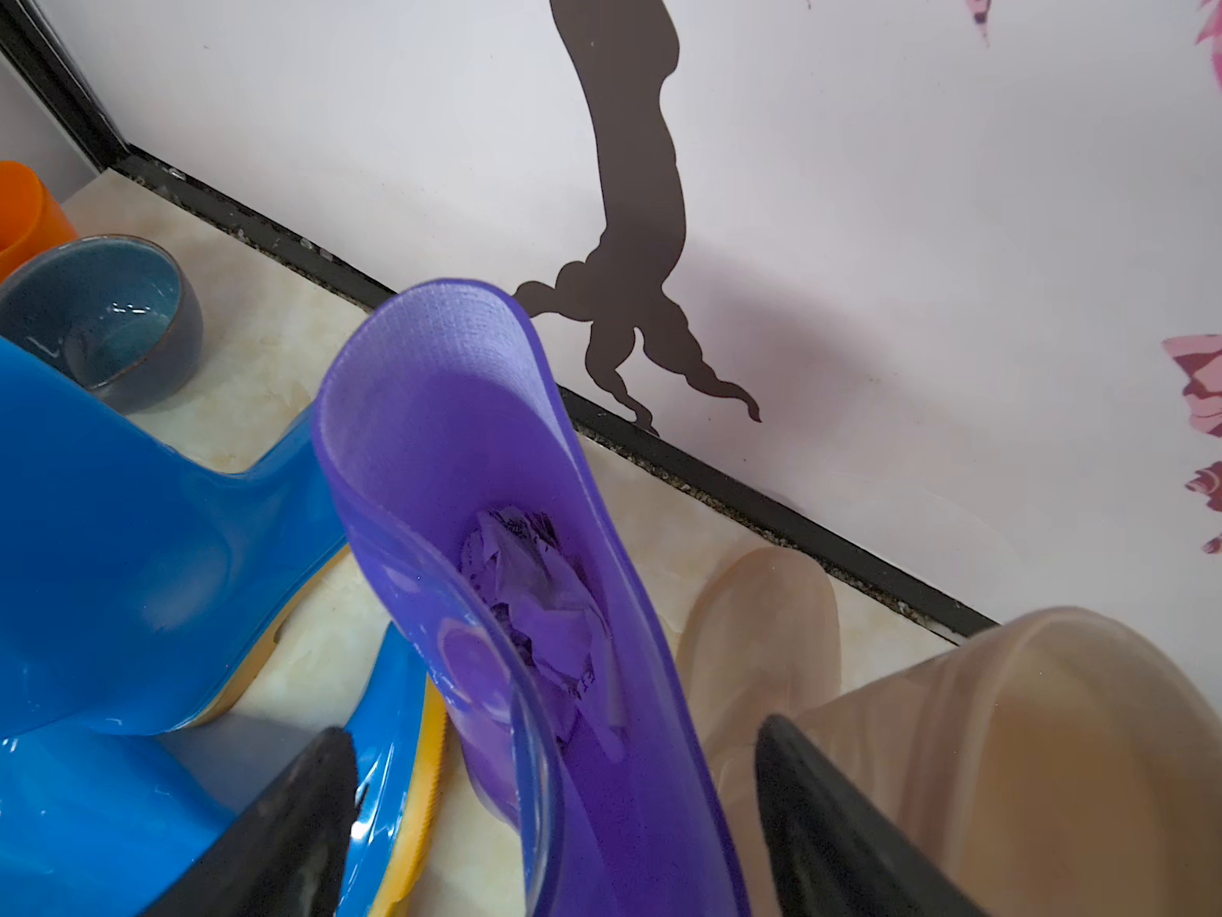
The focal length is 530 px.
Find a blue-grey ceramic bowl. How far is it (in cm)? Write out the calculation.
Location: (96, 305)
Opposite edges: (31, 259), (196, 366)
Size in pixels = √((196 - 31)² + (366 - 259)²) = 197 px
Physical size ≈ 14.1 cm
Distance from the camera = focal length × physical size / size in pixels = 530 × 14.1 / 197 = 37.9 cm
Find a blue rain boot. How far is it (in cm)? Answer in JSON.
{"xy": [53, 574], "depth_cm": 20.2}
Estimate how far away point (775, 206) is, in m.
0.263
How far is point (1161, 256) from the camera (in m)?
0.201
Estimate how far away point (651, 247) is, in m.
0.322
